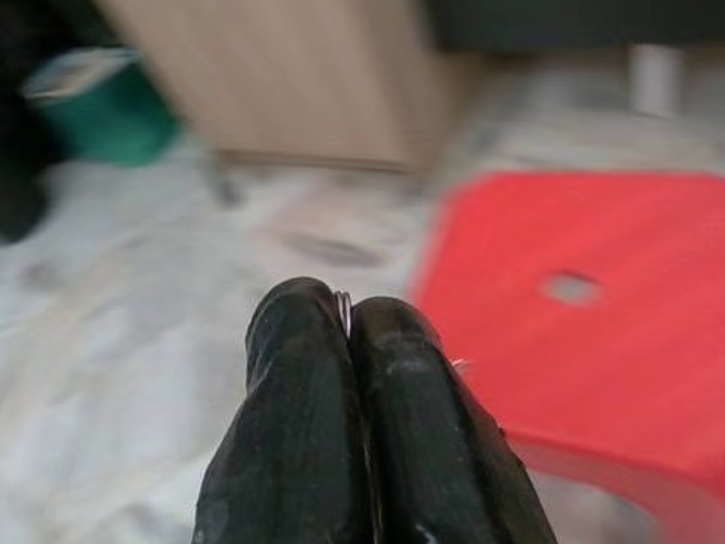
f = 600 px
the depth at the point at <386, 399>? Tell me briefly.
Somewhere near 6.7 cm.
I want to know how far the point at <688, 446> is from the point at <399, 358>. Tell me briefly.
Straight line: 41.0 cm.
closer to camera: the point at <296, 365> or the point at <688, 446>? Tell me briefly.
The point at <296, 365>, I think.
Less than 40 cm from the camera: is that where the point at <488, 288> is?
No
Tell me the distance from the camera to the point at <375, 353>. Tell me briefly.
The camera is 7.4 cm from the point at <375, 353>.
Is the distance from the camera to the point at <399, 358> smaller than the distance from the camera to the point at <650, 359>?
Yes
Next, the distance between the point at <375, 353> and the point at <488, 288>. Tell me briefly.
45.8 cm or so.
